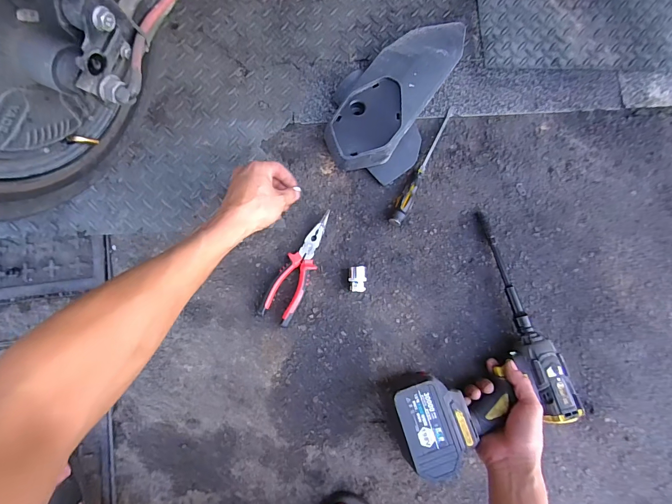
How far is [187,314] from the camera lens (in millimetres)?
546

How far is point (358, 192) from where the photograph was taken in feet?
1.905

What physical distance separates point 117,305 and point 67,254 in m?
0.345

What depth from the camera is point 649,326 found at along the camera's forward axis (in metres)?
0.540

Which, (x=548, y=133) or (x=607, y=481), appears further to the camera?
(x=548, y=133)

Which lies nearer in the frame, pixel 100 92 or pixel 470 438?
pixel 100 92

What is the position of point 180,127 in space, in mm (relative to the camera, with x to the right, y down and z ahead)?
(-261, -209, 581)

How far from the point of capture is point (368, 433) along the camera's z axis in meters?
0.517

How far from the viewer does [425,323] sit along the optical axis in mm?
544

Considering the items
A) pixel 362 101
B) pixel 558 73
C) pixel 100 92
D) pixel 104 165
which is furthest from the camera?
pixel 558 73

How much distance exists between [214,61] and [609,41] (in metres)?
0.723

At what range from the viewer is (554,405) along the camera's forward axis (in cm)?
45.6

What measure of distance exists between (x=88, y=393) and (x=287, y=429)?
31.0 cm

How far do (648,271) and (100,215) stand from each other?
0.904 metres

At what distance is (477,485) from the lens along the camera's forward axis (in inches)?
19.46

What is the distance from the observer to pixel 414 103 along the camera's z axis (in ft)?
1.818

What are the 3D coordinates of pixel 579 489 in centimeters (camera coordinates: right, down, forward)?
(35.0, 34.1, 49.8)

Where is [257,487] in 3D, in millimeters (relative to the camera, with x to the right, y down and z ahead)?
(-114, 342, 505)

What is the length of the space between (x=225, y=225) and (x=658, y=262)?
2.240 ft

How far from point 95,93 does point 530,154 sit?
63.3cm

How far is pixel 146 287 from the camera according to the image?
1.119ft

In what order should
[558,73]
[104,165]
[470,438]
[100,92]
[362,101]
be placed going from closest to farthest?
[100,92] < [470,438] < [104,165] < [362,101] < [558,73]

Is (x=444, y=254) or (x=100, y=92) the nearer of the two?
(x=100, y=92)
